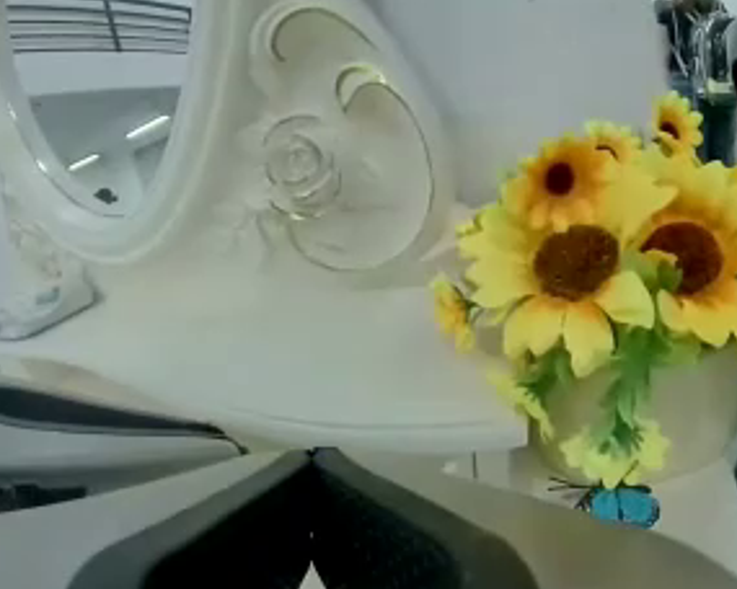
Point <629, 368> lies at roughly 12 cm from the camera.
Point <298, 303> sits 29 cm from the camera.
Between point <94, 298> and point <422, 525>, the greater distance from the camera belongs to point <94, 298>.
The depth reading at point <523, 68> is 22 cm.
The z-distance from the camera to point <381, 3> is 22 cm.
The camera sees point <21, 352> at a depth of 34 cm.
